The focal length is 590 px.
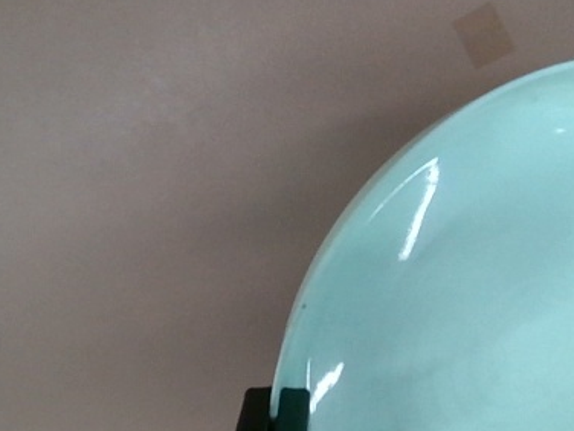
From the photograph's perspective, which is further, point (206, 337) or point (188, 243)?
point (206, 337)

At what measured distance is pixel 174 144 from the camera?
41.7cm

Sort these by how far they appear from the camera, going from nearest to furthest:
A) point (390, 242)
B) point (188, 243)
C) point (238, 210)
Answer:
point (390, 242) < point (238, 210) < point (188, 243)

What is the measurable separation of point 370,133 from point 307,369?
0.743ft

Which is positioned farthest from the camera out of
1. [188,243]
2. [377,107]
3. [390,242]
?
[188,243]

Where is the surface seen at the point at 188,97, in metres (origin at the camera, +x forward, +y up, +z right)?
(0.398, 0.080, -0.066)

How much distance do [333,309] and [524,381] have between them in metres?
0.075

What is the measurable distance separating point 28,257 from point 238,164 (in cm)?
23.0

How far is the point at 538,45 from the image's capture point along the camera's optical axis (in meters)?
0.309

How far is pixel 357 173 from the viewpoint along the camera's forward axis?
376 mm

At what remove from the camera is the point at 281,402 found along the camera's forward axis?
0.151m

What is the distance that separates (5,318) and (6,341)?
27 mm

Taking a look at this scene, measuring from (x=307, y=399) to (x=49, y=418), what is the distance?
525 millimetres

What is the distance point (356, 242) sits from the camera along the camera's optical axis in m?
0.151

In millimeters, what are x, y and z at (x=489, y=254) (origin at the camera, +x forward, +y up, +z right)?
(164, -11, 57)

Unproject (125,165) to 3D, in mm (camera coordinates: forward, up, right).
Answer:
(440, 37, -118)

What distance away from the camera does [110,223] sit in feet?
1.533

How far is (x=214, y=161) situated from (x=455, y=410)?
0.268 m

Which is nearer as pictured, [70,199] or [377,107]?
[377,107]

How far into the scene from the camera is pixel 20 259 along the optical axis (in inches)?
20.47

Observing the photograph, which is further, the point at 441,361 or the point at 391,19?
the point at 391,19

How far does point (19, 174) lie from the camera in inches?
18.95

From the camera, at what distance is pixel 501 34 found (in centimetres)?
31.3
